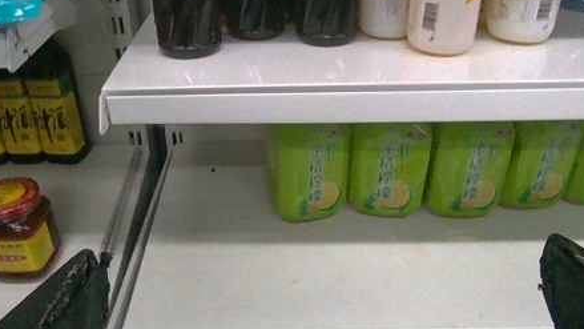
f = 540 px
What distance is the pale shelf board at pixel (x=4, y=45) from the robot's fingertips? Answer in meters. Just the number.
0.422
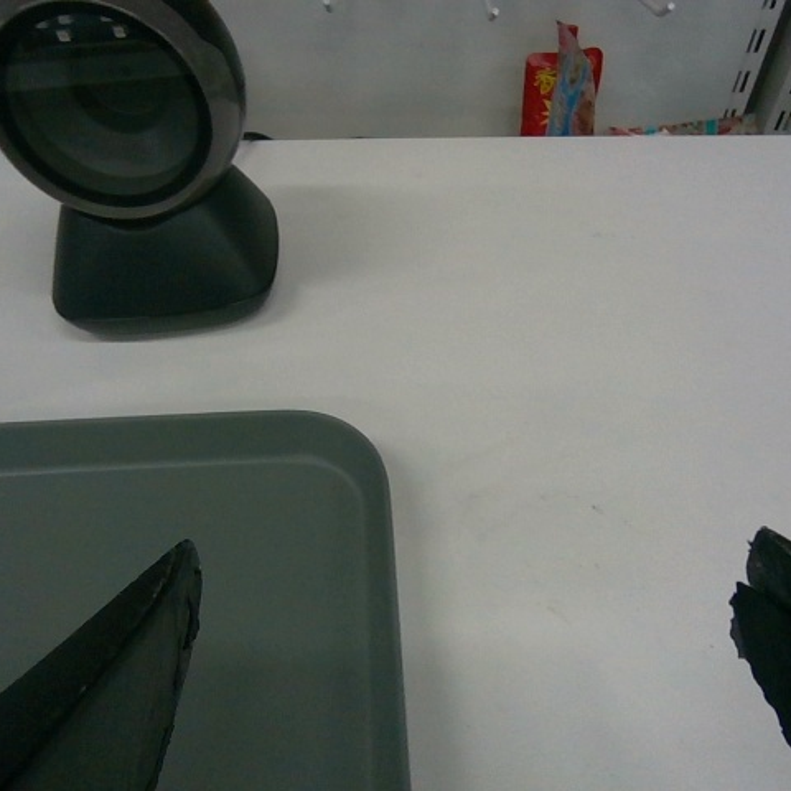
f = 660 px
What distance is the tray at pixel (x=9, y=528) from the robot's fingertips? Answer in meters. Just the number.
0.192
